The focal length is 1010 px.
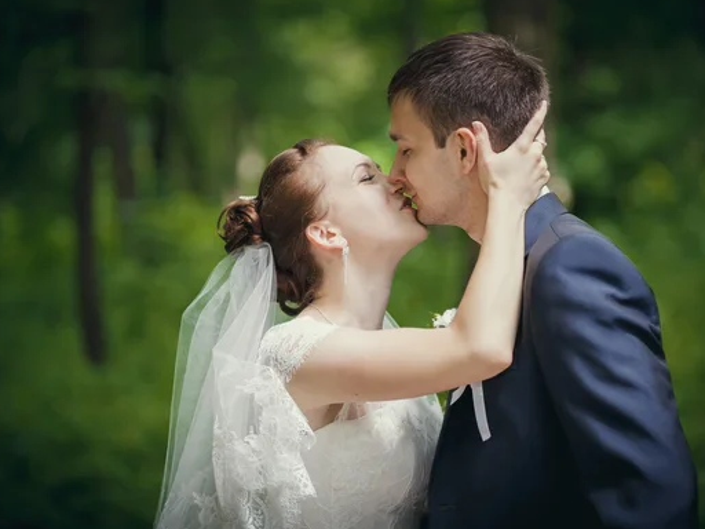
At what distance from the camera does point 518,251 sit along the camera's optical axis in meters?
2.56

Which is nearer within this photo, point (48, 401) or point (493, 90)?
point (493, 90)

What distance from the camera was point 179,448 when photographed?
3.27 m

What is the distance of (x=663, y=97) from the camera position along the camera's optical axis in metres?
12.1

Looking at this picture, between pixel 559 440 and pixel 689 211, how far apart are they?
12101 millimetres

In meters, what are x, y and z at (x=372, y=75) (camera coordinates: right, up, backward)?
(0.43, 4.07, -21.62)

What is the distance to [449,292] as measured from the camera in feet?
37.6

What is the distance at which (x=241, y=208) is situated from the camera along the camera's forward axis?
10.7 ft

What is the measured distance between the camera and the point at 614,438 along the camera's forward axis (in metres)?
2.24

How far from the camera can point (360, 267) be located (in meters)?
3.08

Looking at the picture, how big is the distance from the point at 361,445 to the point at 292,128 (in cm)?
2053

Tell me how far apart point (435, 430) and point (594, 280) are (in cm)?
111

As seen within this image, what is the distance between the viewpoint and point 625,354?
89.6 inches

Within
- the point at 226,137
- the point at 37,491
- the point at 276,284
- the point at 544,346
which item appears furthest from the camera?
the point at 226,137

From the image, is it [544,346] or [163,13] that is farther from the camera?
[163,13]

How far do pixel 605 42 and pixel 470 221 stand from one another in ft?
35.1

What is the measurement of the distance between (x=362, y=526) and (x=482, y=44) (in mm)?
1469

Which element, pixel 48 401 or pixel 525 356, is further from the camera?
pixel 48 401

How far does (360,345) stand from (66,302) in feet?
33.9

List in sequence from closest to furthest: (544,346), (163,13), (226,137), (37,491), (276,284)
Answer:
(544,346) → (276,284) → (37,491) → (163,13) → (226,137)

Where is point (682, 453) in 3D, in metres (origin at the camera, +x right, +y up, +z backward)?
(0.76, -0.44, -2.31)

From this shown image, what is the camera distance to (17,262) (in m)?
14.8

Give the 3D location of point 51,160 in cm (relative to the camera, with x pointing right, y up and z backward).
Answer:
(-313, 108, -1048)
